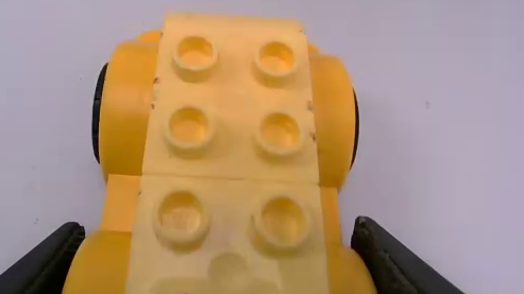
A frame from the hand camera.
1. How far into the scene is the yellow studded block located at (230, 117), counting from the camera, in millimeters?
approximately 72 millimeters
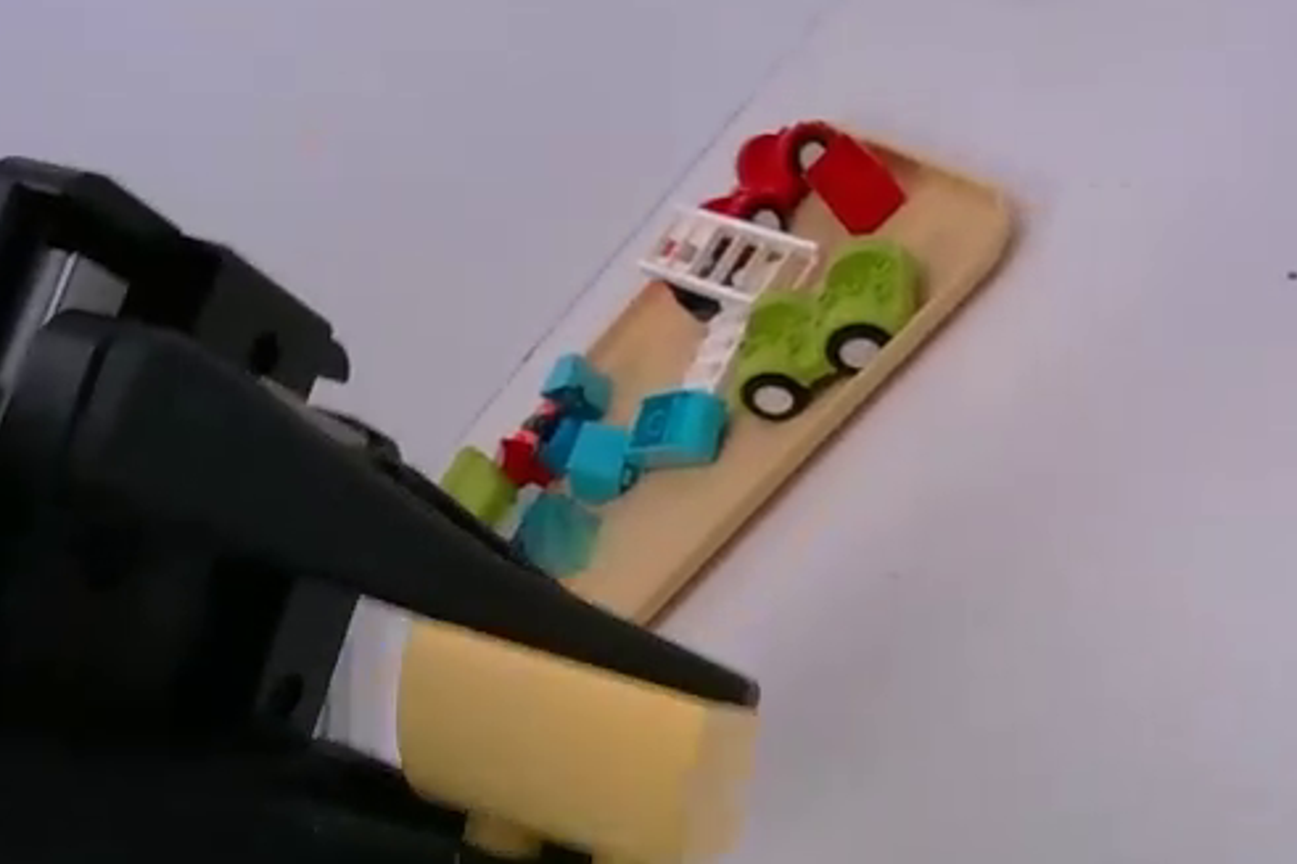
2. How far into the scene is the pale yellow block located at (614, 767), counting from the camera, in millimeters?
approximately 109 millimeters
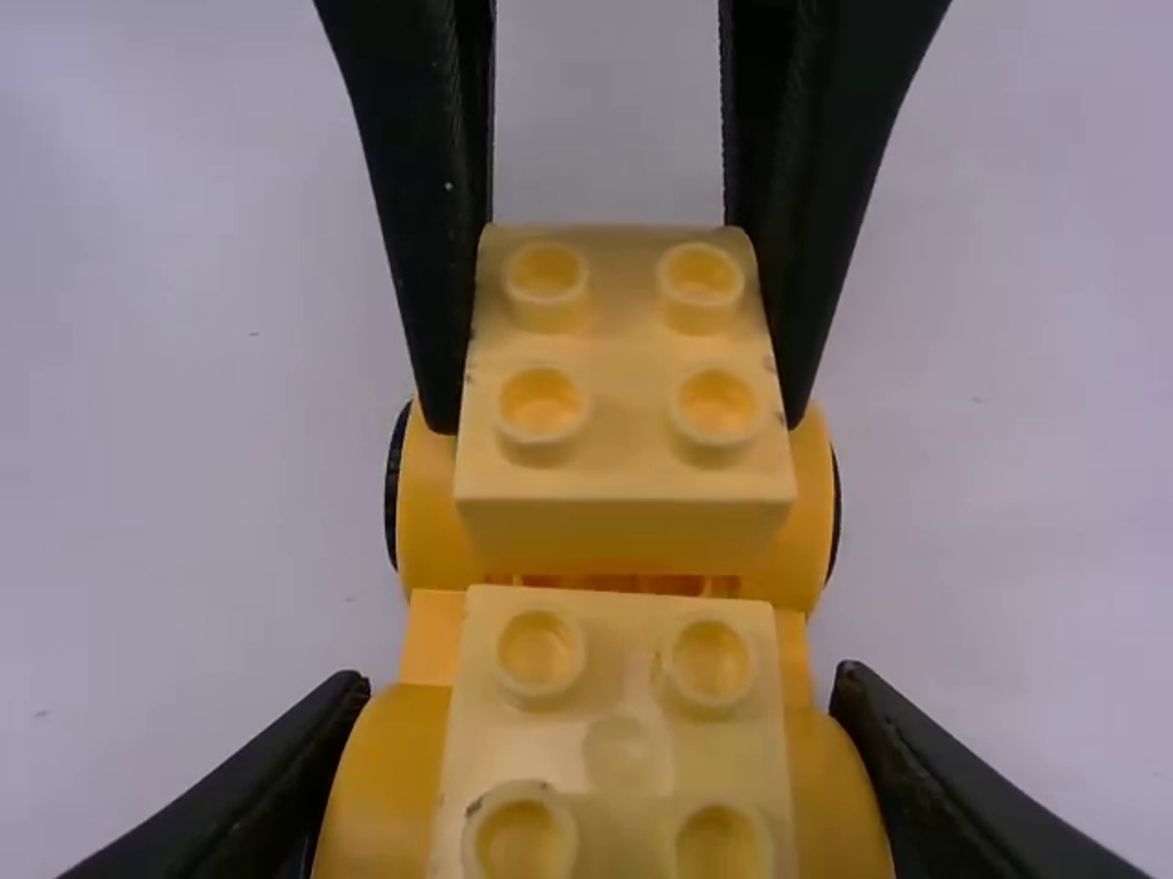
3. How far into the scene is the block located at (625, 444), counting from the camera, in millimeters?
approximately 70 millimeters
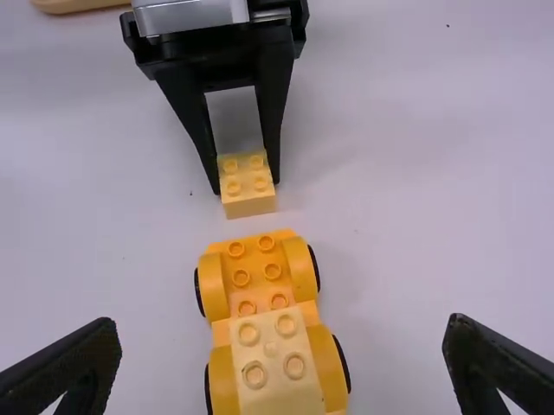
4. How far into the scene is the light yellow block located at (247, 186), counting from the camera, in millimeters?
approximately 202 millimeters
